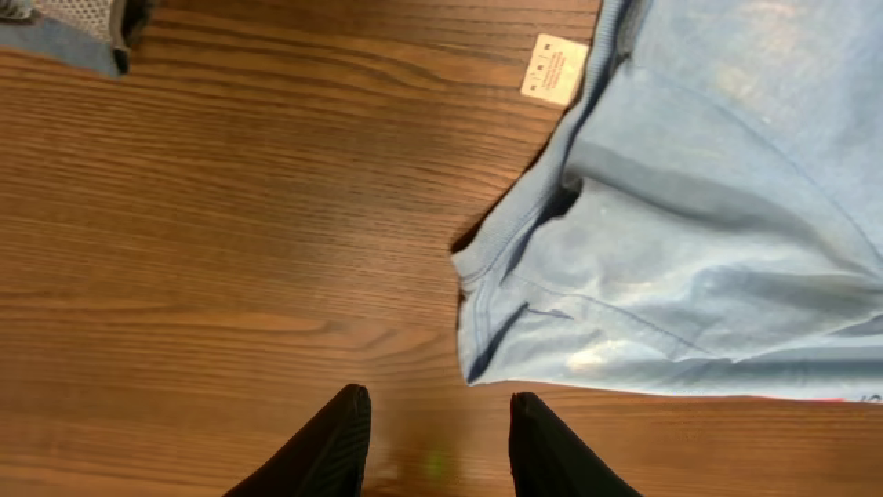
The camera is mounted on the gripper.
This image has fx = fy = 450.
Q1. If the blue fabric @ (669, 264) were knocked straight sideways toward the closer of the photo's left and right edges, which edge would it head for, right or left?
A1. Right

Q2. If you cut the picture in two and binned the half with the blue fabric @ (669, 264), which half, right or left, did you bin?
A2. Right

